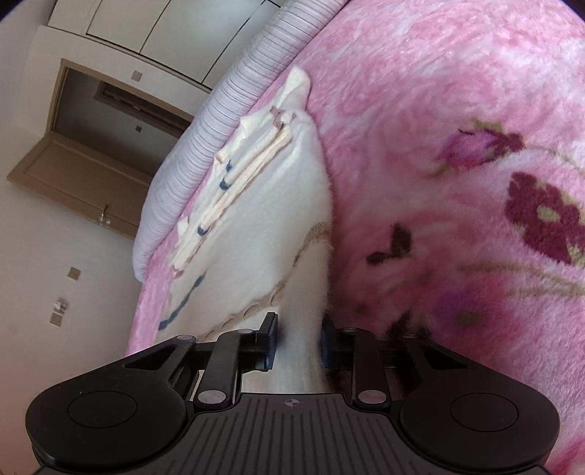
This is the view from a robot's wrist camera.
[request] Is it the case that the open wooden door at (84, 161) lies farther from the camera than pixel (489, 347)? Write 1 for yes and 0 for no.
[reply] 1
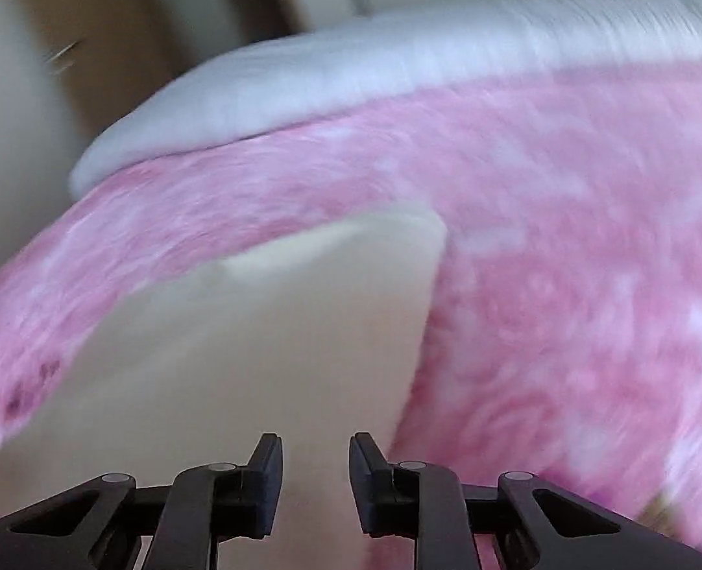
[request] Is it the case that pixel (213, 17) lies farther from the camera than the blanket at (603, 269)? Write 1 for yes and 0 for no.
[reply] 1
